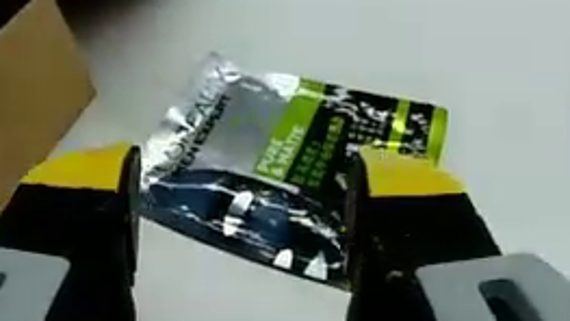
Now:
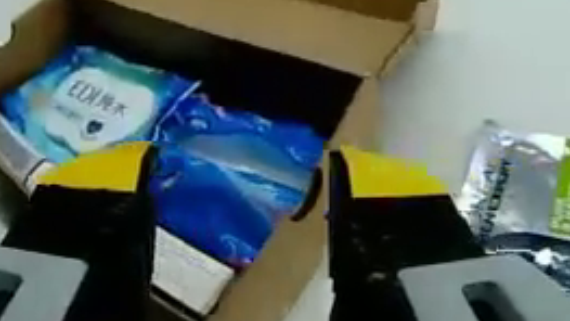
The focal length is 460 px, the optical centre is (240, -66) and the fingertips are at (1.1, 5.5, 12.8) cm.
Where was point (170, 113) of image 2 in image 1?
out of view
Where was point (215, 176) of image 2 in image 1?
out of view
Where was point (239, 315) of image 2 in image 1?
out of view
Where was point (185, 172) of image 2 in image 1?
out of view
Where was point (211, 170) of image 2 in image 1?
out of view
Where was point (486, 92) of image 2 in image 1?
[229, 27]
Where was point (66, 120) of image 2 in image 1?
out of view
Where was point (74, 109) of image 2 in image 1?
out of view
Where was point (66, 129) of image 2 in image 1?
out of view
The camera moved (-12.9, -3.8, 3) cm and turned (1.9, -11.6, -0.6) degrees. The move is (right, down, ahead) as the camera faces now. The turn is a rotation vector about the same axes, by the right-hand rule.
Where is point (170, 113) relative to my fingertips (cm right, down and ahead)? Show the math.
Match in image 1: out of view, so can't triangulate
Depth ~ 28.5 cm
Right of the camera ~ -4.6 cm
Down from the camera ~ 11.8 cm
Offset = (right, down, depth) - fingertips = (-4.6, 11.8, 28.5) - (1.1, 5.5, 12.8) = (-5.7, 6.3, 15.7) cm
Would the fingertips close on that exact spot? no
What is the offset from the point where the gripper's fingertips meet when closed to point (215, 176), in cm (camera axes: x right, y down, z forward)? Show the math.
Match in image 1: out of view, so can't triangulate
Depth ~ 22.4 cm
Right of the camera ~ -1.3 cm
Down from the camera ~ 13.1 cm
Offset = (right, down, depth) - fingertips = (-1.3, 13.1, 22.4) - (1.1, 5.5, 12.8) = (-2.4, 7.6, 9.6) cm
Would the fingertips close on that exact spot? no
